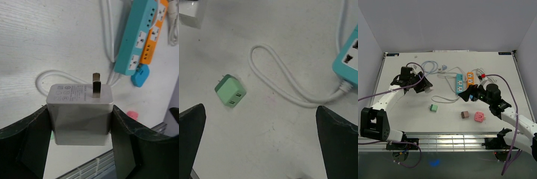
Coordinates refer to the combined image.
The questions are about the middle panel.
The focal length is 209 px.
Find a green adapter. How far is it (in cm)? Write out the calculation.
Location: (230, 91)
Edge pixels: (219, 82), (240, 100)
Size in the image = sqrt((240 - 219)^2 + (100 - 82)^2) = 28 px
Real size ≈ 5.0 cm
Depth = focal length * real size / size in the image = 209 * 5.0 / 28 = 37.3 cm
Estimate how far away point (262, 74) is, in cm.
36.2
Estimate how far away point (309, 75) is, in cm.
31.5
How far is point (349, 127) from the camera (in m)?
0.10
